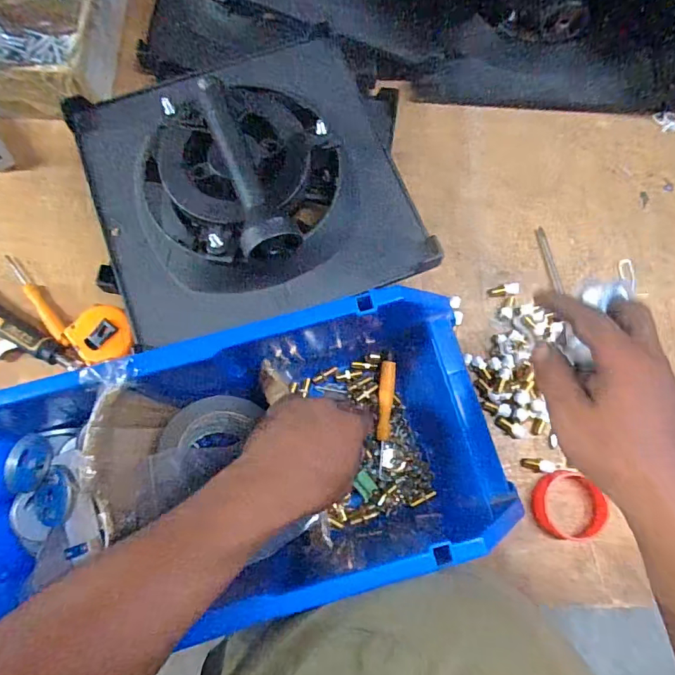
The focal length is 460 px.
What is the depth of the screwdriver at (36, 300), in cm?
51.9
